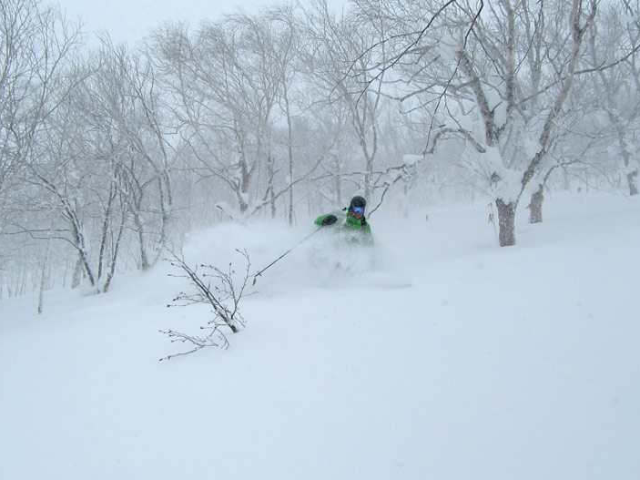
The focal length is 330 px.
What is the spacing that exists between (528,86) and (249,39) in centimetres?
1105

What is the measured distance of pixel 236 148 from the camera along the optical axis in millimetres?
14138

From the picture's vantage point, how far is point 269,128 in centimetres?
1374

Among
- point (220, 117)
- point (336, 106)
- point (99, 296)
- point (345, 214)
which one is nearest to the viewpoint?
point (345, 214)

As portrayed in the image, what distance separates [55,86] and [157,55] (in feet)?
14.1

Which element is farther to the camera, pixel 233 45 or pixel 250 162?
pixel 250 162

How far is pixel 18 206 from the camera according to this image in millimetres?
10041

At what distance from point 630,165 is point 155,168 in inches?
791

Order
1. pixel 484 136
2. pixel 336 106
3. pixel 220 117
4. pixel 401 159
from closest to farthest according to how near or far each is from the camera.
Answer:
pixel 484 136
pixel 220 117
pixel 336 106
pixel 401 159

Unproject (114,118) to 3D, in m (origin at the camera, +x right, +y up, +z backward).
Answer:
(-7.10, 4.19, -11.37)

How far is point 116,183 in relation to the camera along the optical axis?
38.1 feet

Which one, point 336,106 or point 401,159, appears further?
point 401,159

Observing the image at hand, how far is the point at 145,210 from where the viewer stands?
1170cm

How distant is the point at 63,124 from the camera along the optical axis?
10.4 m

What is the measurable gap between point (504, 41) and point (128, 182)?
13149 millimetres

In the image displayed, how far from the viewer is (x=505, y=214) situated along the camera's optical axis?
24.7 ft

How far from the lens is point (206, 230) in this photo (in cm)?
723

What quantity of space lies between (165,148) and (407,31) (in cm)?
1094

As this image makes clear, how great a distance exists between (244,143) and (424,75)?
7.92m

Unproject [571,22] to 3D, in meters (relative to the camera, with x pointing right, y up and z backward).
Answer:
(4.15, 3.60, -5.35)

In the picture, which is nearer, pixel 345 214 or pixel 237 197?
pixel 345 214

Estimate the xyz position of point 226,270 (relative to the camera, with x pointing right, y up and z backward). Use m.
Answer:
(-1.82, -0.60, -6.39)

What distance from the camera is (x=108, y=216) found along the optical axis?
11.7 m
